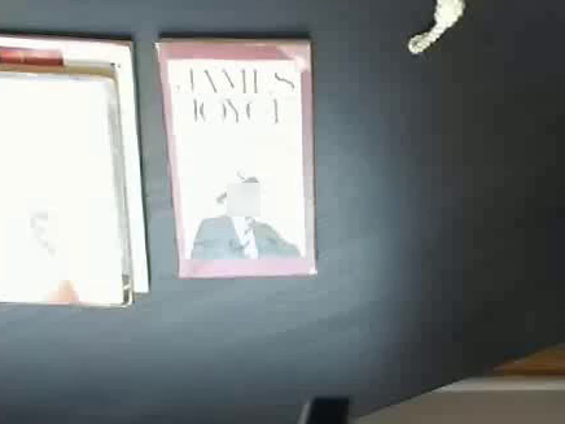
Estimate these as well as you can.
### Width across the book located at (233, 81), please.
The width across the book located at (233, 81) works out to 10.6 cm.

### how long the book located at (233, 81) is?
At full length, the book located at (233, 81) measures close to 18.4 cm.

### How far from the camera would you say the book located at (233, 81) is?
From the viewpoint of this photo, the book located at (233, 81) is 68.6 cm away.

